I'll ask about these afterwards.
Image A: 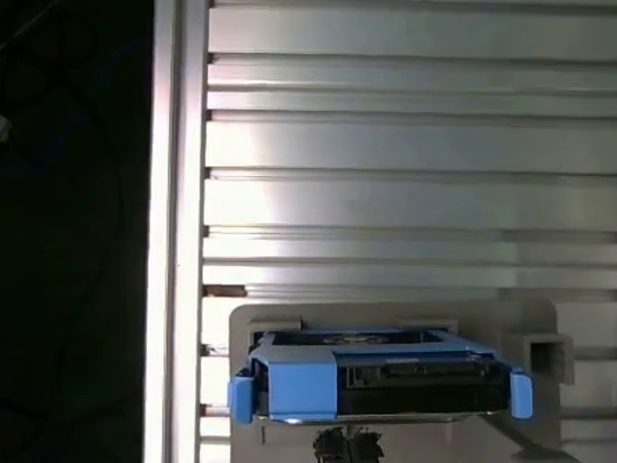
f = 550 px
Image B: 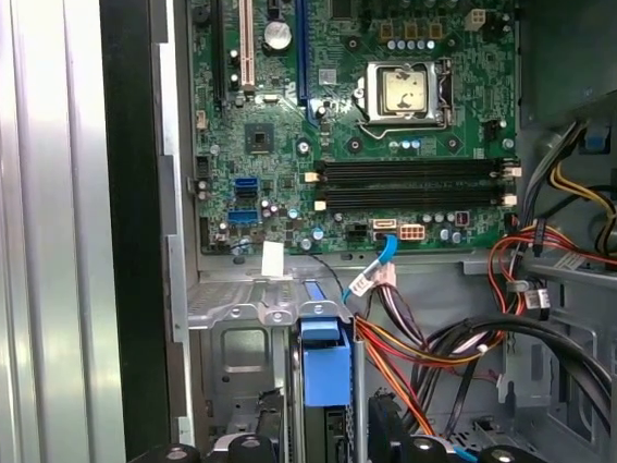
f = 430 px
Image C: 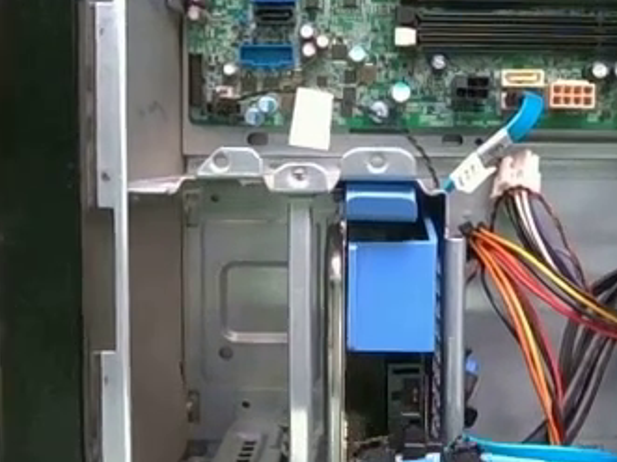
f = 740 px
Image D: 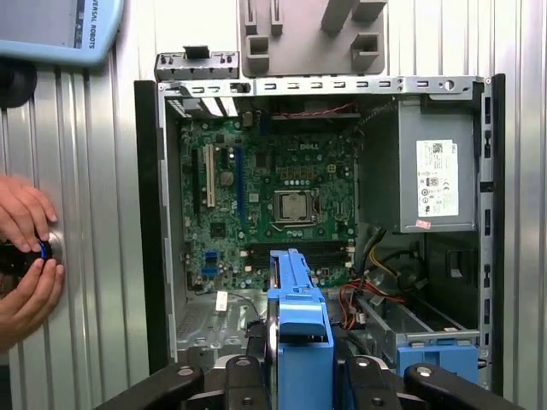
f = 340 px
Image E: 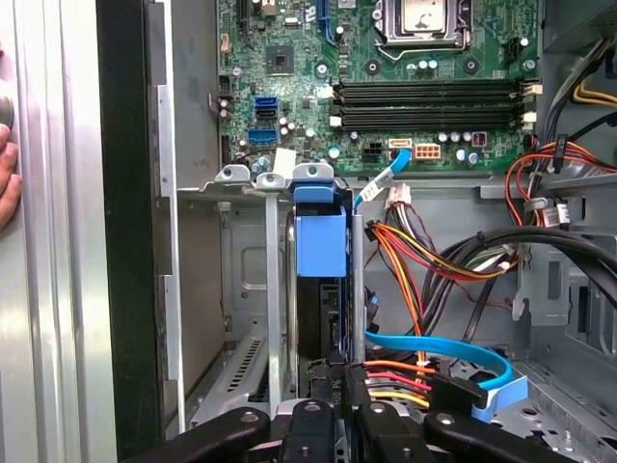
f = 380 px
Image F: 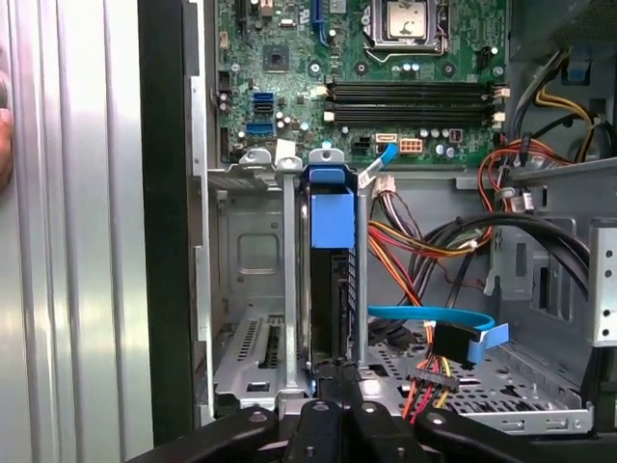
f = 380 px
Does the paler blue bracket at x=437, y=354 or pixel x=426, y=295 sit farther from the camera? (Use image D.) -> Pixel x=426, y=295.
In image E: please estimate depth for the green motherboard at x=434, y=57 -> 0.293 metres.
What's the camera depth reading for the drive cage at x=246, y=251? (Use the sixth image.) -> 0.343 metres.
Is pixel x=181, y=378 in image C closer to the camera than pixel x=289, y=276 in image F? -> Nope.
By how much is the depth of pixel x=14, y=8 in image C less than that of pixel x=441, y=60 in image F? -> 0.168 metres.
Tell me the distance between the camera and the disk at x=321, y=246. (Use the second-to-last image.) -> 0.165 metres.
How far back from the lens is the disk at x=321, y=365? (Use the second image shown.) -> 0.192 metres.
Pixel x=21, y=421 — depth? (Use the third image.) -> 0.166 metres.
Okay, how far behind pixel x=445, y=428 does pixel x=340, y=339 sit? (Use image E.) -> 0.071 metres.
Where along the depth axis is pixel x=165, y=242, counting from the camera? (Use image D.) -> 0.329 metres.
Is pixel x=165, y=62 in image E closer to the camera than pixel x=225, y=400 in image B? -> Yep.
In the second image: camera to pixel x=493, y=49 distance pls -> 0.338 metres.
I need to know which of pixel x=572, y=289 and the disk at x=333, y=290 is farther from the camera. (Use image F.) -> Pixel x=572, y=289.
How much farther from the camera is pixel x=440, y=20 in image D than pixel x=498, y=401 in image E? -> 0.364 metres.
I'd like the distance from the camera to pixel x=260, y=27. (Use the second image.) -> 0.322 metres.
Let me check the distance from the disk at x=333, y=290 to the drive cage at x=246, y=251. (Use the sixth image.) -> 0.163 metres.
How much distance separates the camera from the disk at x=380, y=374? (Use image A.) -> 0.211 metres.
